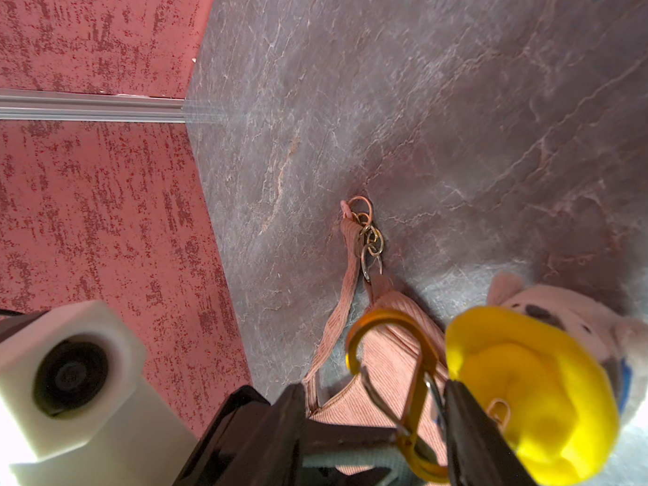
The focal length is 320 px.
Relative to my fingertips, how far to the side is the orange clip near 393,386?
About 1.8 cm right.

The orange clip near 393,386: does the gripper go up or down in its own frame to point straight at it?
Go down.

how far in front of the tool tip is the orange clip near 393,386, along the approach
Approx. 11.3 cm.

